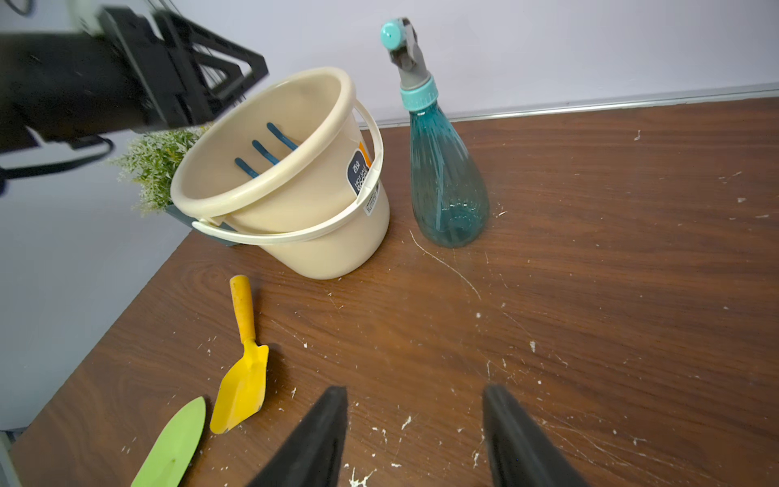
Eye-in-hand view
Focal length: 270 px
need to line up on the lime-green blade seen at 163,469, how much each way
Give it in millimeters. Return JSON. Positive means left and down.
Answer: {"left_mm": 279, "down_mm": 269}
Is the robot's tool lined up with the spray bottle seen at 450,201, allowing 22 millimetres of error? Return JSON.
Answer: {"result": false}
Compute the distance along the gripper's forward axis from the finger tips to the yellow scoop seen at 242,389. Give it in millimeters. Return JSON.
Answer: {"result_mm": 162}
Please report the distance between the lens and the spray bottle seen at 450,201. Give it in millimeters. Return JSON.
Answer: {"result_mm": 304}
